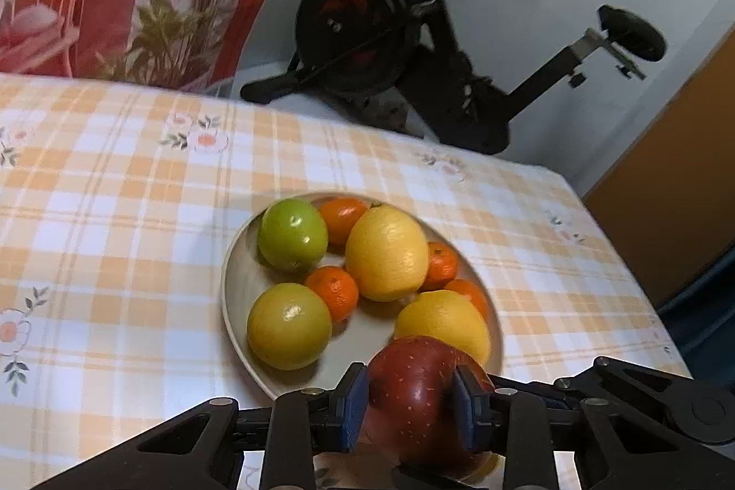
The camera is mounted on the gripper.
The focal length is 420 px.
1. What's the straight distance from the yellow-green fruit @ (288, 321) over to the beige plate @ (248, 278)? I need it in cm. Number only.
5.7
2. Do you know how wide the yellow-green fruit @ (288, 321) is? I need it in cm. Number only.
4.4
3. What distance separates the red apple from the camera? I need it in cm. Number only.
14.2
